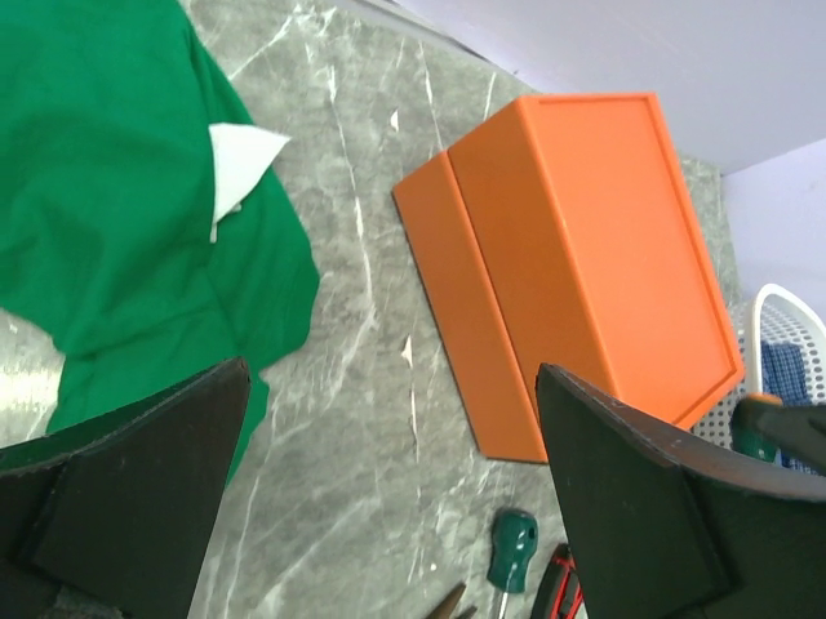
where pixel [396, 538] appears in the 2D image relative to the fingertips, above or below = below
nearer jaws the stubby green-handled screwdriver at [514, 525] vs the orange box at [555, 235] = orange box
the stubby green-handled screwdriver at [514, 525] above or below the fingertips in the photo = below
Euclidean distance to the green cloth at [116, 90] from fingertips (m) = 0.220
